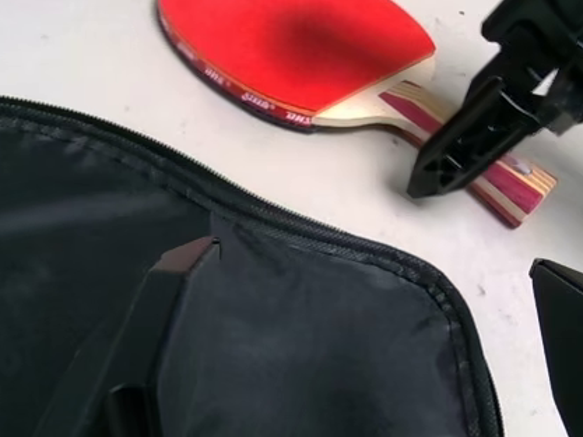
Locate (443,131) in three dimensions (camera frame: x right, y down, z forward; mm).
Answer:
(71, -40, 255)

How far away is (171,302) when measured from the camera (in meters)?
0.10

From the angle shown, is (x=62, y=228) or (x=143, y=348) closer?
(x=143, y=348)

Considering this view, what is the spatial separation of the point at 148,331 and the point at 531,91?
0.21 m

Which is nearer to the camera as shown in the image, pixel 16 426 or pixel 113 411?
pixel 113 411

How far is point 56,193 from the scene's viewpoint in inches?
8.81

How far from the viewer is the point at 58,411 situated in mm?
75

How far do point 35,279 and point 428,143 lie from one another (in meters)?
0.18

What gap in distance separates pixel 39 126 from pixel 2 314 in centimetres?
8.7

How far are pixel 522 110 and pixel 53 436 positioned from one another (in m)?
0.22

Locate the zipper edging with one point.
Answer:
(445, 292)

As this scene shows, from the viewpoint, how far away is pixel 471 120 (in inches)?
9.56

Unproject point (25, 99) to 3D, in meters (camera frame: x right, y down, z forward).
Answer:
(-0.112, -0.050, 0.244)

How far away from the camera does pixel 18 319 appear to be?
0.19 meters

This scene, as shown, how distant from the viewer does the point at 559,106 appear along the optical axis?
0.737 ft

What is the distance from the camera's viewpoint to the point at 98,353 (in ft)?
0.28

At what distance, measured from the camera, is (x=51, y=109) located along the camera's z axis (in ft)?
0.79
